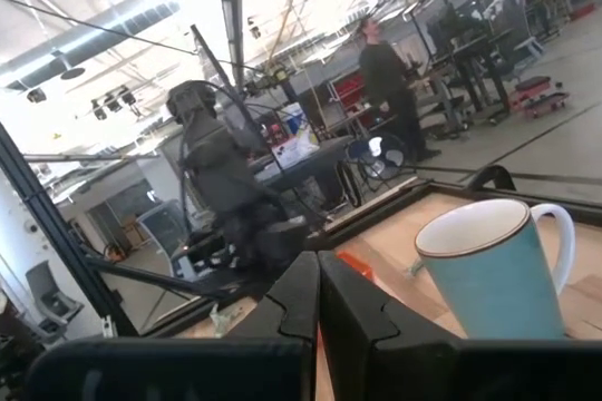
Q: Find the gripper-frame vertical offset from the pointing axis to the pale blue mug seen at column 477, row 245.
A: down by 2.8in
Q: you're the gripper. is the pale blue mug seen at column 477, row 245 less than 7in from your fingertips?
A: no
